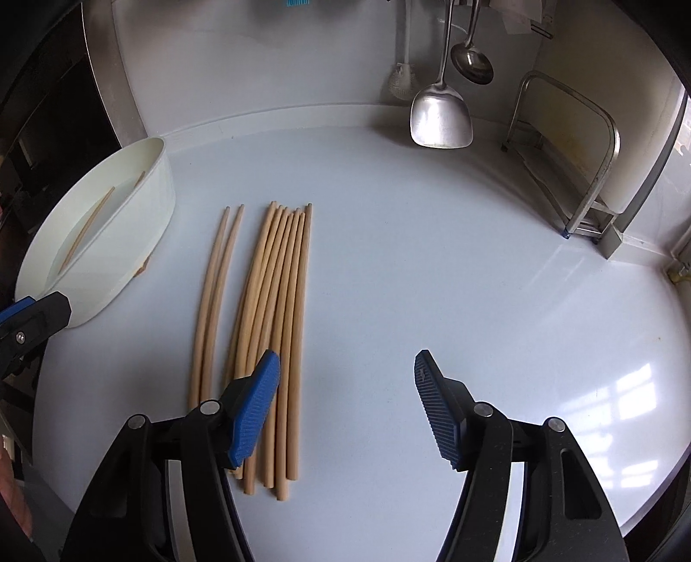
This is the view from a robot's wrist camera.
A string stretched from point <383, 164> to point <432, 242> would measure 14 cm.
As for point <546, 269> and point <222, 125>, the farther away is point <222, 125>.
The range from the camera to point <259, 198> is 27 cm.
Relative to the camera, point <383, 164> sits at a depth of 30 cm.
